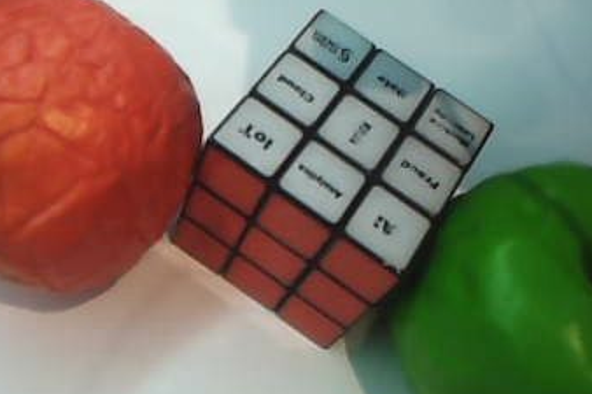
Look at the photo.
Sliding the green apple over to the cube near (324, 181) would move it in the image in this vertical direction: up.
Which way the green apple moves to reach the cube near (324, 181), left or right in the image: left.
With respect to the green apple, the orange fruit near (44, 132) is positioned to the left in the frame.
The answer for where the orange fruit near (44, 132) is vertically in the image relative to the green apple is up.
